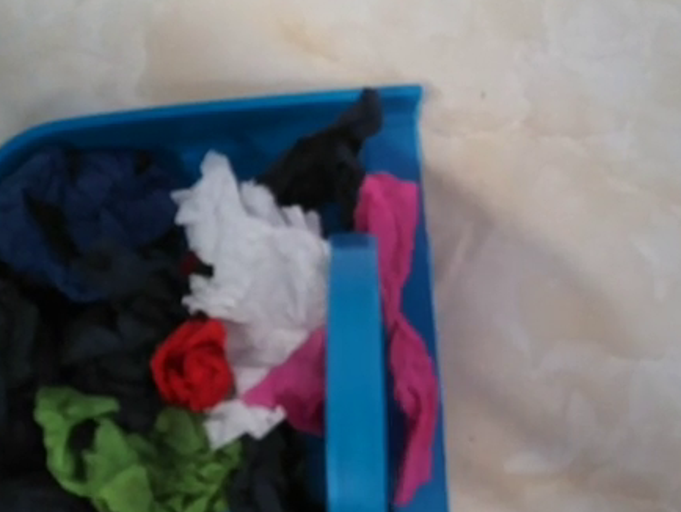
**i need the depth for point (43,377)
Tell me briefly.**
About 16.5 cm.

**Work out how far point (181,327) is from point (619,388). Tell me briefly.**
Close to 11.1 cm.

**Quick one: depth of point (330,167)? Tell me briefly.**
Close to 17.6 cm.

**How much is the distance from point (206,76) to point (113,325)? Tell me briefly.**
approx 7.1 cm

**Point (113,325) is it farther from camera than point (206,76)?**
No

